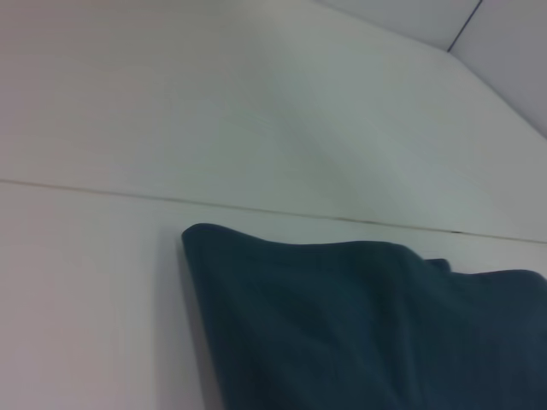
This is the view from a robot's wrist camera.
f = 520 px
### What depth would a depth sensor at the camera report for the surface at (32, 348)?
Approximately 9.3 inches

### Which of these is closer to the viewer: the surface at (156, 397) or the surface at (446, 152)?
The surface at (156, 397)

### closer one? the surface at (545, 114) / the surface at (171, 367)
The surface at (171, 367)

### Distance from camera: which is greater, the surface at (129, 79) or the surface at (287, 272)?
The surface at (129, 79)

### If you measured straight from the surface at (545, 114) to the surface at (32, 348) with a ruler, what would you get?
Approximately 38.1 inches

